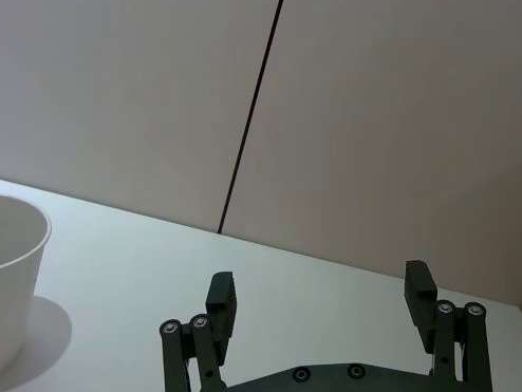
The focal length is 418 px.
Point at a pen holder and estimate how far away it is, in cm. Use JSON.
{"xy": [1, 288], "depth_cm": 25.0}
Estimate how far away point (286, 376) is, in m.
0.106
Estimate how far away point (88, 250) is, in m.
0.422
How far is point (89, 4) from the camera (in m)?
0.402
